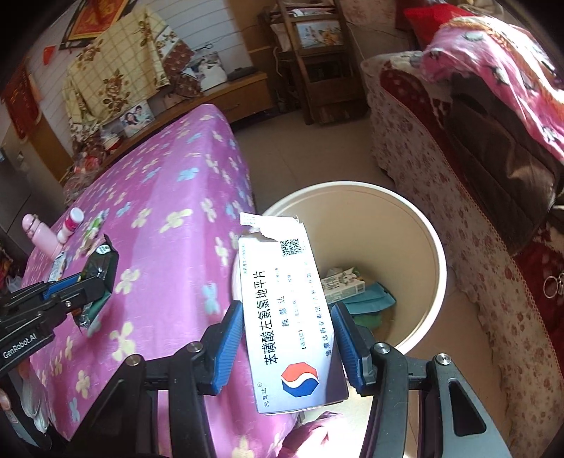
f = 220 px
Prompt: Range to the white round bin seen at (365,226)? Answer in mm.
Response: 342 millimetres.

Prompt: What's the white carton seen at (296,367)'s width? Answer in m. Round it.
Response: Something like 0.04 metres.

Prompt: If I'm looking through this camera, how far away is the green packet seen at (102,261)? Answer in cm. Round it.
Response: Somewhere near 13 centimetres.

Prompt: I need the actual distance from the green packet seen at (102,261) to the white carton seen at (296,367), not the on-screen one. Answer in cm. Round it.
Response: Somewhere around 16 centimetres.

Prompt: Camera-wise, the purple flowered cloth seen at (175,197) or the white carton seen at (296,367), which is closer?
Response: The white carton is closest.

